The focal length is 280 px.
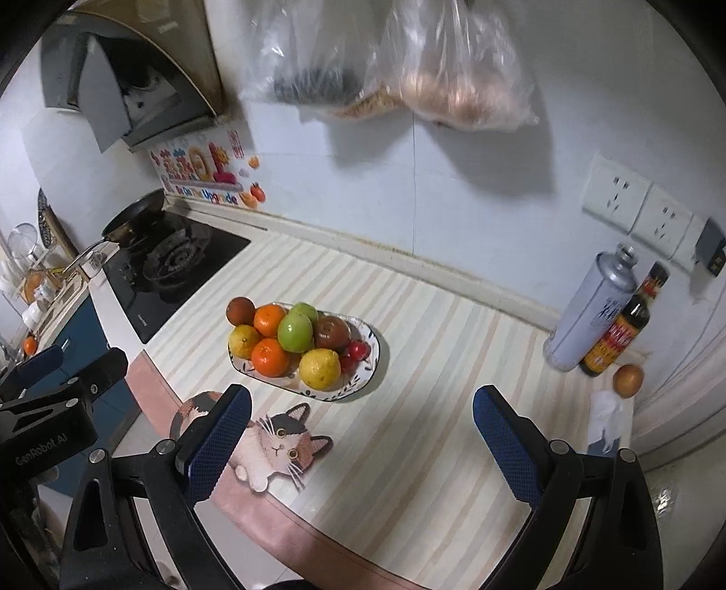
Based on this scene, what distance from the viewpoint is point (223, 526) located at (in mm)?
825

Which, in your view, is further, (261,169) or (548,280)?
(261,169)

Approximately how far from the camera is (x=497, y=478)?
310 mm

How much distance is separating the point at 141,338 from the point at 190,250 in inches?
11.54

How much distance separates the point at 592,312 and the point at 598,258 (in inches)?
2.99

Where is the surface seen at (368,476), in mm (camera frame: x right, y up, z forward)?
(9, -231, 338)

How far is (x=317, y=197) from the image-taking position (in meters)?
0.567

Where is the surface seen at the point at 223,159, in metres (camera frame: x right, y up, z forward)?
(-0.383, 0.414, 0.629)

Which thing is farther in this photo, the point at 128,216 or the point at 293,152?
the point at 128,216

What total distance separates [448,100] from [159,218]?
1.052 metres

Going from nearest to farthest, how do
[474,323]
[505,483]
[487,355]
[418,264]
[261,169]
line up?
[505,483] < [487,355] < [474,323] < [418,264] < [261,169]

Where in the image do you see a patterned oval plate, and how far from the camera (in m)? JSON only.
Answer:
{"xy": [369, 368], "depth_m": 0.426}

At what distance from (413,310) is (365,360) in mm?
140

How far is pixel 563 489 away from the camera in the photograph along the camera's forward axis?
49mm

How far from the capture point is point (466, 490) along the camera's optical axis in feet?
1.009

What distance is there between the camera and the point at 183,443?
70 mm

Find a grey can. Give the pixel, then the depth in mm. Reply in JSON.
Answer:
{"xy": [589, 313], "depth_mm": 296}

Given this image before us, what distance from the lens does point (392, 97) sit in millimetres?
291

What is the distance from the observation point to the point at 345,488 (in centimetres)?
33.0

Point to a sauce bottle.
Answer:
[620, 326]

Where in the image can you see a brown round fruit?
(629, 380)
